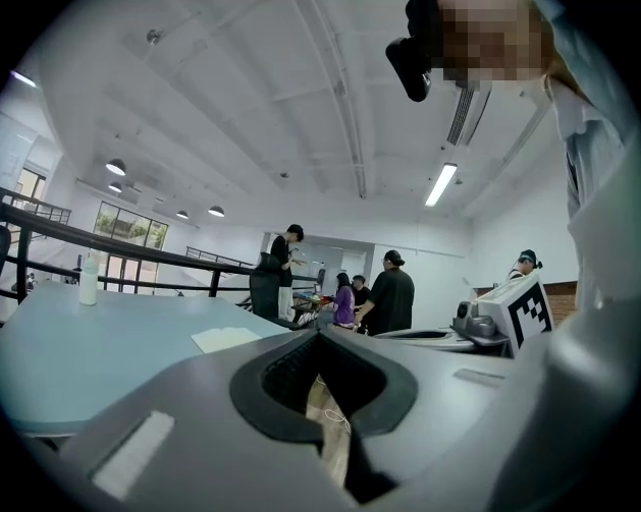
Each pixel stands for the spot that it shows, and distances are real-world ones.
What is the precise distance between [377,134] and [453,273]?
11.924ft

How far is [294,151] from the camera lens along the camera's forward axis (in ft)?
10.19

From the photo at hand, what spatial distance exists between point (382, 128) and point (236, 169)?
4006 millimetres

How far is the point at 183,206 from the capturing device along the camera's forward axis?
4.84 meters

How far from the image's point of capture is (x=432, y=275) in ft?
11.08

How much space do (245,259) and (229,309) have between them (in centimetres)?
450.1

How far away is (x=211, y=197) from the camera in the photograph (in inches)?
206.32

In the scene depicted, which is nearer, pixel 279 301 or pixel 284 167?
pixel 279 301

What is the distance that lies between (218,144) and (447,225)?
6.22 meters

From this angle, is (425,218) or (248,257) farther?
(248,257)

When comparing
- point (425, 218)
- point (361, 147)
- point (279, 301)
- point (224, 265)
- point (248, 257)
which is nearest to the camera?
point (224, 265)

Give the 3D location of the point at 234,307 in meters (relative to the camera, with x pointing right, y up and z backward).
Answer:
(-0.616, -0.378, -0.999)

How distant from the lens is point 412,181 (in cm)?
303.4

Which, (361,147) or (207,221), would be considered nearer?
(361,147)

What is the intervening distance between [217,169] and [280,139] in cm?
243.1

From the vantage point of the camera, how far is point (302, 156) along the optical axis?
322.9 centimetres

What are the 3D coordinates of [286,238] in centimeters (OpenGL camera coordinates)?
(-44.4, 22.9, -199.4)

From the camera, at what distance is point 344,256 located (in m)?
5.62

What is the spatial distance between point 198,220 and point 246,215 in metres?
3.00

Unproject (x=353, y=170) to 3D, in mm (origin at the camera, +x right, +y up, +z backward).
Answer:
(734, 1914, -3147)

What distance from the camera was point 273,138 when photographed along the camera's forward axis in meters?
2.80

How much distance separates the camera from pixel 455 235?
329.8cm

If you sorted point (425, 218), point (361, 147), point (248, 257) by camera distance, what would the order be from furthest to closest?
point (248, 257) → point (425, 218) → point (361, 147)
